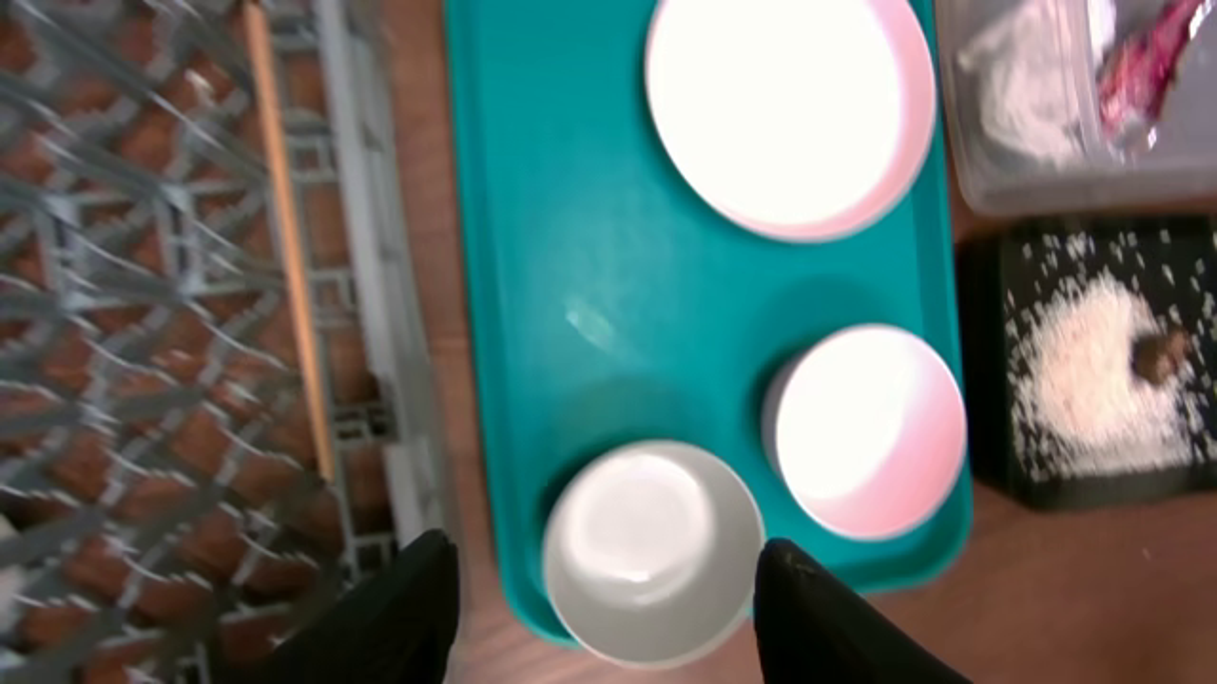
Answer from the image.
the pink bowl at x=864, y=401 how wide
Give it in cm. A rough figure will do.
12 centimeters.
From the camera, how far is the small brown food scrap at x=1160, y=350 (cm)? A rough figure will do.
42 centimeters.
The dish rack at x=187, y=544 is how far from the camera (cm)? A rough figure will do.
31 centimeters.
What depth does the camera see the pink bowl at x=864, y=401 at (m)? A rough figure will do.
0.39 meters.
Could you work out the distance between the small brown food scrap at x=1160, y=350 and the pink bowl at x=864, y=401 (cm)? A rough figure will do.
22 centimeters.
